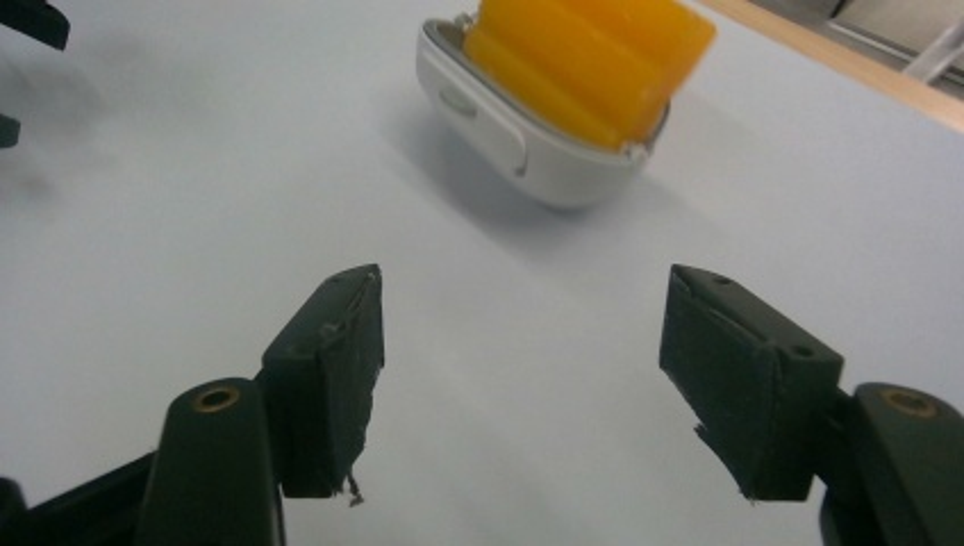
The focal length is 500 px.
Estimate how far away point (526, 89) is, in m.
0.23
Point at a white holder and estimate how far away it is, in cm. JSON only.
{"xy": [535, 142], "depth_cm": 20.6}
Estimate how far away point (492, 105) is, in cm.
21.5
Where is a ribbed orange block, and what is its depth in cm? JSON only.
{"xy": [592, 58], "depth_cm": 20.8}
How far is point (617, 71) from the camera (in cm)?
20.4
